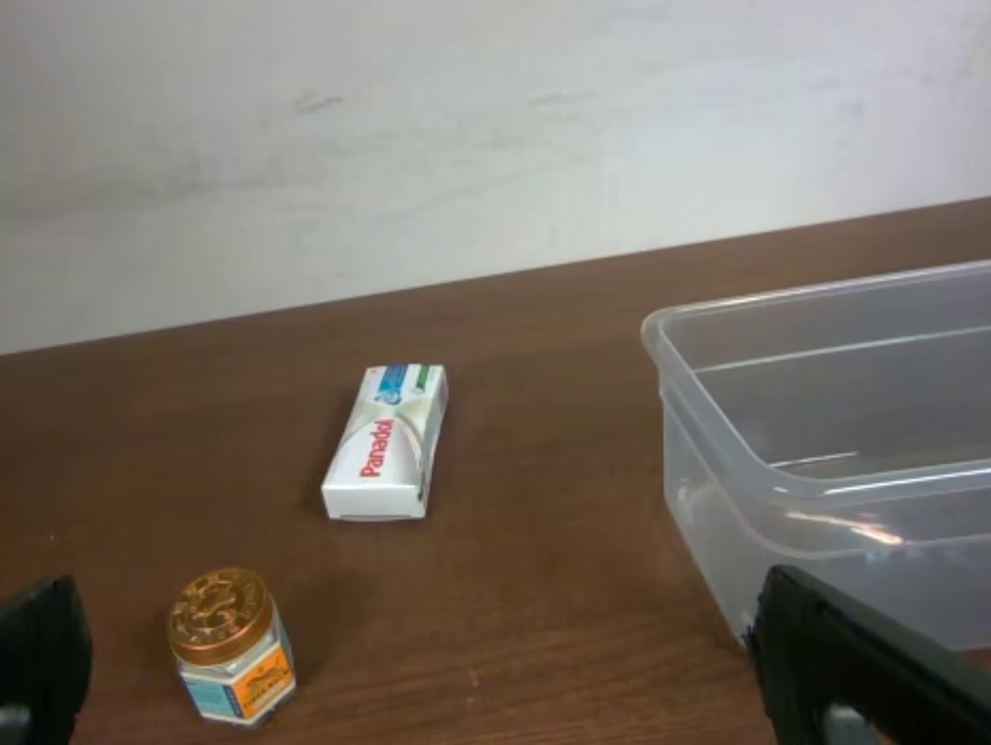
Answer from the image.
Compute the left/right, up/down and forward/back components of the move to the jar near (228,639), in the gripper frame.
7.1 cm left, 12.6 cm down, 10.8 cm forward.
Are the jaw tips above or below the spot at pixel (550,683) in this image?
Above.
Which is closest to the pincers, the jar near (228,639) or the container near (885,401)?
The jar.
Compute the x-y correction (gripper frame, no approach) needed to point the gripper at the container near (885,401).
22.8 cm right, 9.4 cm down.
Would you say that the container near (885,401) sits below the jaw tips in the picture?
No.
